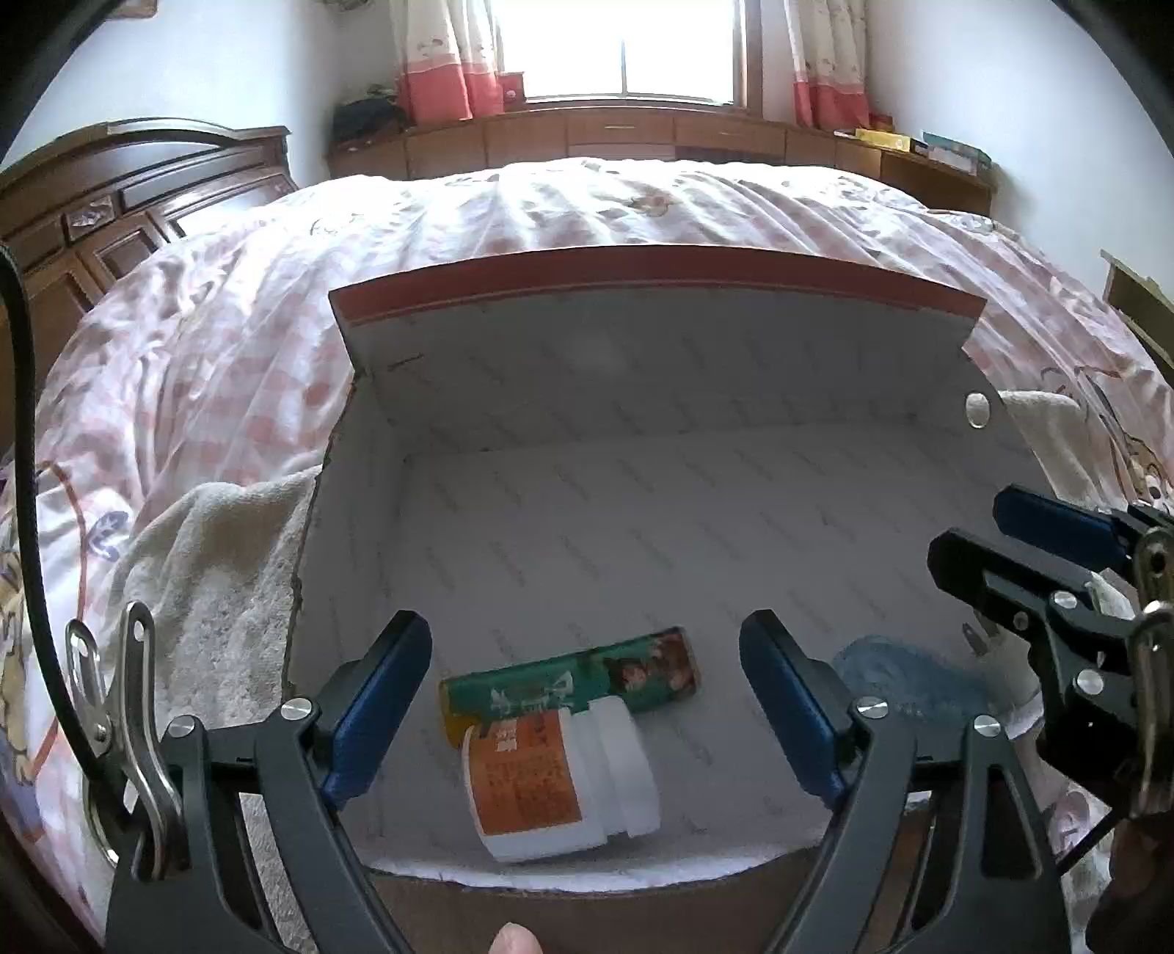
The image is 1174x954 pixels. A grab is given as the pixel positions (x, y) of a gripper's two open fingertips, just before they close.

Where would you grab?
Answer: [[457, 798], [676, 750]]

